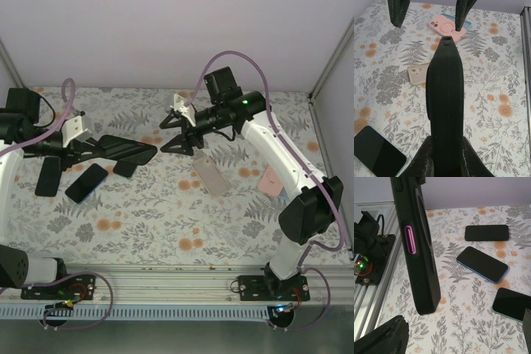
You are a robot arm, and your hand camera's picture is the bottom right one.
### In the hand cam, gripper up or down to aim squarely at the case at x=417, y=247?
up

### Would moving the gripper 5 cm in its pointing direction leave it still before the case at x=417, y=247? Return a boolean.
false

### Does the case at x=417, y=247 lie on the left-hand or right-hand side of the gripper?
left

